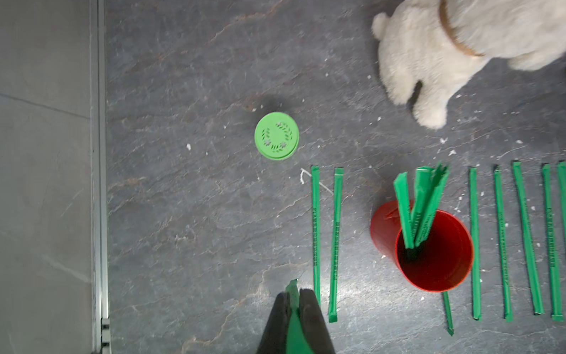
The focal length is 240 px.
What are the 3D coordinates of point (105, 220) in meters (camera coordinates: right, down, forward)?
(-0.312, 0.072, 0.441)

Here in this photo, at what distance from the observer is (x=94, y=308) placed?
48.6 cm

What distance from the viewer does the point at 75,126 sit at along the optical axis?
45.8 centimetres

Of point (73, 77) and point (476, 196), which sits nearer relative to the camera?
point (476, 196)

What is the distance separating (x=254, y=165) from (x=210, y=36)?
0.225m

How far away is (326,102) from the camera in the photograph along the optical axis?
0.402 meters

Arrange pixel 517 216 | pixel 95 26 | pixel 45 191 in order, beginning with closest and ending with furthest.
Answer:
pixel 517 216 < pixel 45 191 < pixel 95 26

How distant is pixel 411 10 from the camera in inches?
11.83

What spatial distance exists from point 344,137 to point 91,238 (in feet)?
1.690

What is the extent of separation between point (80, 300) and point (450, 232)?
63.7cm

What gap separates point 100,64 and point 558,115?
2.593 ft

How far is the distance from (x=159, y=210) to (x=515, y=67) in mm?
535

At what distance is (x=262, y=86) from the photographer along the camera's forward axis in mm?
412

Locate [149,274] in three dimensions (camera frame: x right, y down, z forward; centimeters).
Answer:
(-22.9, 15.8, 43.0)

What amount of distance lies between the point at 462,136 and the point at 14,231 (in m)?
0.704

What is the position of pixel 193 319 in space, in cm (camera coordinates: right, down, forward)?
(-15.2, 22.7, 42.2)

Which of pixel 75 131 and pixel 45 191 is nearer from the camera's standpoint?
pixel 45 191

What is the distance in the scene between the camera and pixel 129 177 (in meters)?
0.434

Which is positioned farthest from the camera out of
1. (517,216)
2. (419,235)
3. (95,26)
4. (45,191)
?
(95,26)

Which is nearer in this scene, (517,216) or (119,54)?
(517,216)

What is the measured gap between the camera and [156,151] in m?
0.429

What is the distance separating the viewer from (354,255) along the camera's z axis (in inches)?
15.65

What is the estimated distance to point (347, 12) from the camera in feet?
1.310
